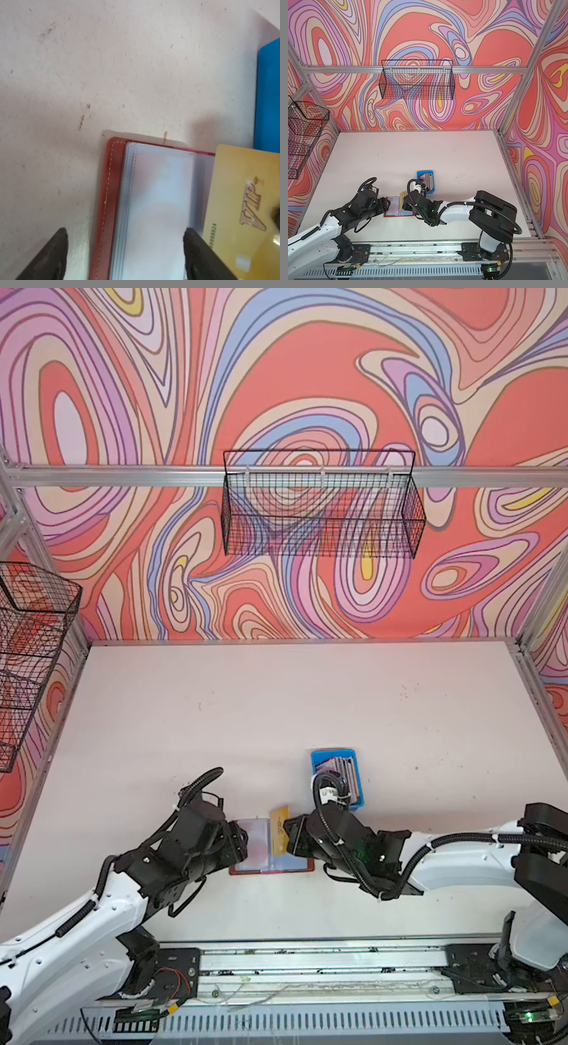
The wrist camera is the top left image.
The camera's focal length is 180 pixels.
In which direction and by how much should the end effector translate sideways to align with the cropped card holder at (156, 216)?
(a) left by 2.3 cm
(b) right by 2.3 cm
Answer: b
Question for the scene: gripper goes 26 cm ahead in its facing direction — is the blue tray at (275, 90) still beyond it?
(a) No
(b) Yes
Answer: a
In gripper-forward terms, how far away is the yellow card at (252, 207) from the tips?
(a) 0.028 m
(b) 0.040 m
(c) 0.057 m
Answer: a
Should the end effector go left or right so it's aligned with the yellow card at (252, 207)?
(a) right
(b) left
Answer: a
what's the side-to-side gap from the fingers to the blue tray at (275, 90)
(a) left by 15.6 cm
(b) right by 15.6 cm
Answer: b
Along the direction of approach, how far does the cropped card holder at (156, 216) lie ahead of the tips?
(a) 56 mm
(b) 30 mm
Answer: b
